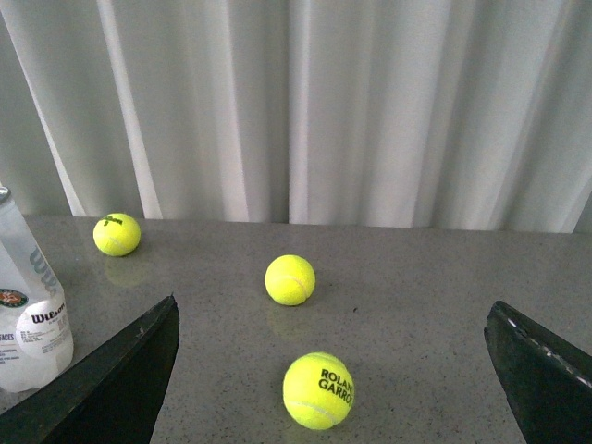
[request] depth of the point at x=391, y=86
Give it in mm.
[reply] approx. 579 mm
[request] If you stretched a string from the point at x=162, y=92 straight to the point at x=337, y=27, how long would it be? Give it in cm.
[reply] approx. 29.6 cm
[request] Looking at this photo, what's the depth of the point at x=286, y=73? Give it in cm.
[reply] approx. 59.4 cm
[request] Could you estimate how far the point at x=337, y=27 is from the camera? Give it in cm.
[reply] approx. 53.4 cm
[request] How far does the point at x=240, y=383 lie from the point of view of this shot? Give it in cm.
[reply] approx. 39.8 cm
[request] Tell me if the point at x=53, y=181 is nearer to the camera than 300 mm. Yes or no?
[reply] no
